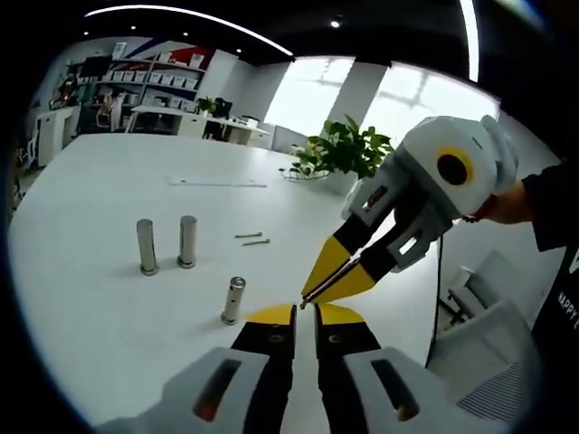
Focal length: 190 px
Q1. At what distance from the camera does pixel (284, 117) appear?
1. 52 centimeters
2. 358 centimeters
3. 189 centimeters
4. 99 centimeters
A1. 2

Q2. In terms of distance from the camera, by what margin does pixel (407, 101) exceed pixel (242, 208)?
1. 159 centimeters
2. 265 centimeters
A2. 1

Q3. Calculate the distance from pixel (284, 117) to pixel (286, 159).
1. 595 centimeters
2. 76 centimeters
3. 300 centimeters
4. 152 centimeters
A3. 3

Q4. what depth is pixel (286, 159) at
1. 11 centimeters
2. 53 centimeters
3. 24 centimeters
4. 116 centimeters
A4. 4

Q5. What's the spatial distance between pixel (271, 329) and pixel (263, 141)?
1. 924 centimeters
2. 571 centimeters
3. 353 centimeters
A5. 3

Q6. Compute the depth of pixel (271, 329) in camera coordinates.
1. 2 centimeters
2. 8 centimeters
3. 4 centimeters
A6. 2

